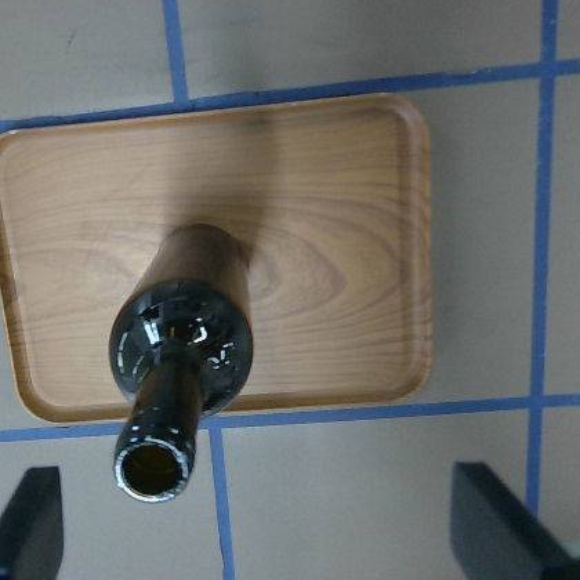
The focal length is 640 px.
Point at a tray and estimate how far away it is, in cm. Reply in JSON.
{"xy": [319, 182], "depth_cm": 44.5}
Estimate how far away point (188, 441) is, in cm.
23.0
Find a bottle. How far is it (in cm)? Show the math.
Position in the image: (181, 345)
Endpoints: (111, 366), (250, 361)
Span in pixels = √((250 - 111)² + (366 - 361)²) = 139 px
Real span ≈ 6.7 cm
Distance from the camera = focal length × real span / span in pixels = 640 × 6.7 / 139 = 30.8 cm
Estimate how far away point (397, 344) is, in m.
0.471
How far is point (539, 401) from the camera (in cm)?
47.9
